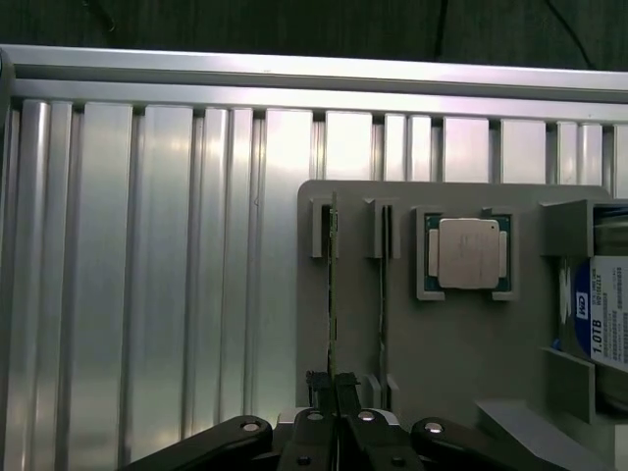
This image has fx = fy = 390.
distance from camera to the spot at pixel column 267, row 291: 0.249m
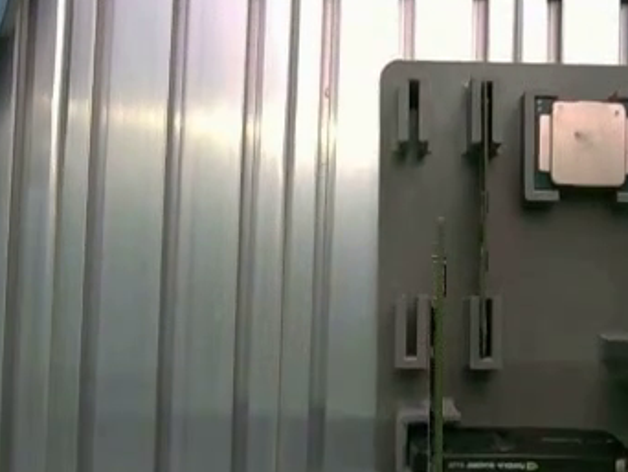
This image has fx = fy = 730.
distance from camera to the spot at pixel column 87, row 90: 0.403m
